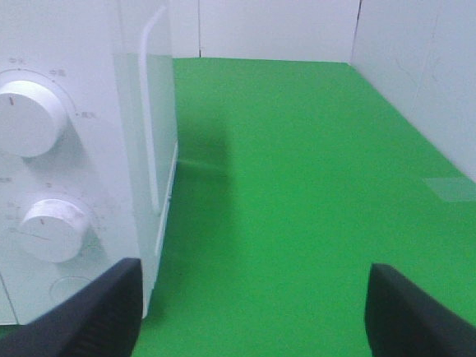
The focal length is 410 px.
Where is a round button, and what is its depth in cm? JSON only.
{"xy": [31, 115], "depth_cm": 21.0}
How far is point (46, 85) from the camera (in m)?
0.218
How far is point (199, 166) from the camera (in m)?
0.539
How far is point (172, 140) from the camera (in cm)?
47.0
